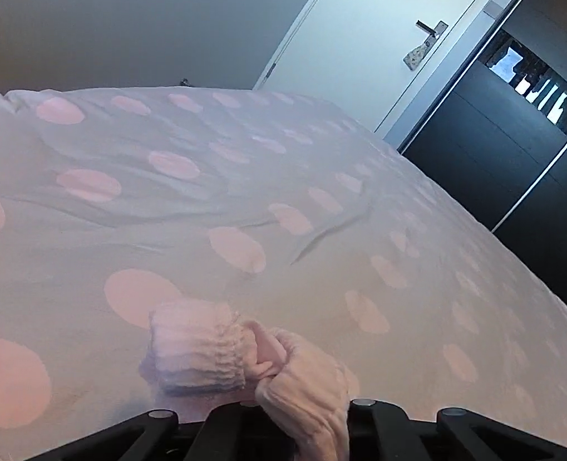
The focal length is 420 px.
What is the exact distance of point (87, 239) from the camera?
1.184ft

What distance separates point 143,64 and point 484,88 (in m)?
1.737

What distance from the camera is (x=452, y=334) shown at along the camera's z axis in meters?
0.598

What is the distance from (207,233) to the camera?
0.466m

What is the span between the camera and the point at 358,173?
951 mm

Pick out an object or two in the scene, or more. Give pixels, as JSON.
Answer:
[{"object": "ribbed cuff", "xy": [196, 353]}]

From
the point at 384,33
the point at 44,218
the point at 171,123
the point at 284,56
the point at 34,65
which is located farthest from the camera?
the point at 284,56

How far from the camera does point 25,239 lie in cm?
31.7

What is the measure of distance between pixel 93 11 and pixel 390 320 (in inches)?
58.14

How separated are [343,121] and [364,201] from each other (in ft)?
1.825

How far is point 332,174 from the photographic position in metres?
0.849

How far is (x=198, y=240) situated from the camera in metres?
0.448

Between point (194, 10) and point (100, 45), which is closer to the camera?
point (100, 45)

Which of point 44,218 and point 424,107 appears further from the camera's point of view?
point 424,107

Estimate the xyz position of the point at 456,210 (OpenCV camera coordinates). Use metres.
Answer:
(0.536, -0.074, 1.227)

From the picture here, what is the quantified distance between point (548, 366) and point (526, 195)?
1.566 metres

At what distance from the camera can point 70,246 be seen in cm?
34.2

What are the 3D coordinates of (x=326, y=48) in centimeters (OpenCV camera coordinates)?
(23.9, -108.6, 230.1)
